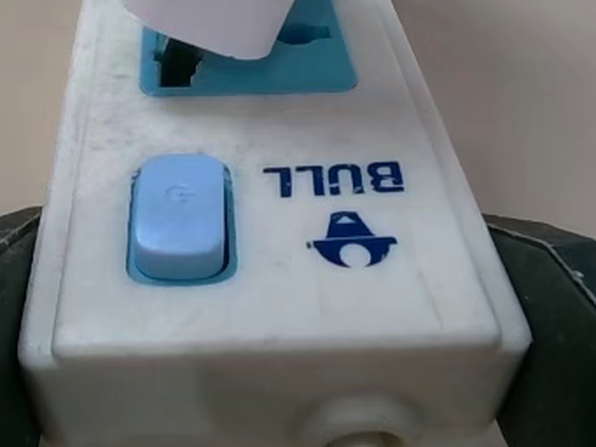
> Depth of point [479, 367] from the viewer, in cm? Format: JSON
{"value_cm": 7.7}
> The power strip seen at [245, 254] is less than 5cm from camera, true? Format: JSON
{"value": false}
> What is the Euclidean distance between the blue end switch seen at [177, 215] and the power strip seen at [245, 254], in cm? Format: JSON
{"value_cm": 0.9}
